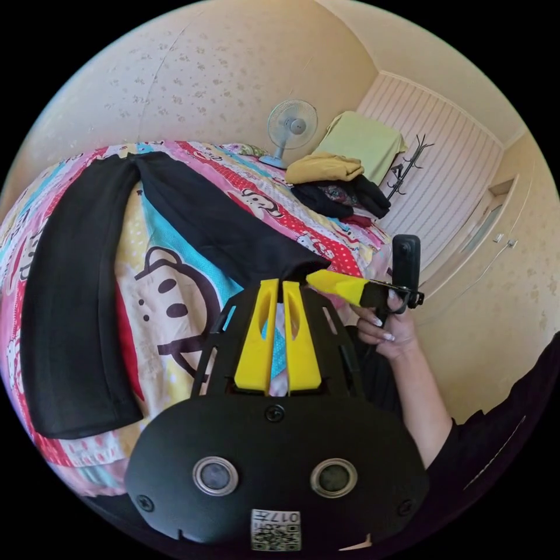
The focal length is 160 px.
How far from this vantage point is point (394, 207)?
198.7 centimetres

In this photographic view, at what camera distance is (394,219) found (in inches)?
81.65

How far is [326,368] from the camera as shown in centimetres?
6.7

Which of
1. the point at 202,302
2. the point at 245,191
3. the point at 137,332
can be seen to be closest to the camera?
the point at 137,332

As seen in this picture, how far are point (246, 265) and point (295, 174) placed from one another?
0.779 meters

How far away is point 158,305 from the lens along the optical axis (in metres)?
0.206

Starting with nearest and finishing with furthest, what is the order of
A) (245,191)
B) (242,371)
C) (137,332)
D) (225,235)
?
(242,371)
(137,332)
(225,235)
(245,191)

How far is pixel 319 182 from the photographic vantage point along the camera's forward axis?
0.787 meters

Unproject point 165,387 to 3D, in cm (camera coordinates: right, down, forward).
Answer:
(-14.0, 12.1, 14.8)

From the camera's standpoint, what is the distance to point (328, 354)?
73mm

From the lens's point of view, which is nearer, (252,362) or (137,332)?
(252,362)

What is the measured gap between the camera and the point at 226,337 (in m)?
0.080

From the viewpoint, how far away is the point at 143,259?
23.8 cm

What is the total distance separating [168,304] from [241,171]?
38.73 inches

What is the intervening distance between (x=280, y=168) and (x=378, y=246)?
1182 millimetres

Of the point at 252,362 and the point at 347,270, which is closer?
the point at 252,362

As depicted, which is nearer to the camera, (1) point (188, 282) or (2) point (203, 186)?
(1) point (188, 282)

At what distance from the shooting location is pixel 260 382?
6.2cm

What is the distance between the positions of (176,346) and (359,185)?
104.3 centimetres

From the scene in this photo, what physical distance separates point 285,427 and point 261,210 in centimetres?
63.9

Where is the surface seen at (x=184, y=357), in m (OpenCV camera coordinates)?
(-0.126, 0.091, 0.181)

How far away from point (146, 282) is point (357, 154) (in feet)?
8.799

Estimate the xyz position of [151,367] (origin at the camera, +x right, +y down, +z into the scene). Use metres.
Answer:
(-0.162, 0.100, 0.154)
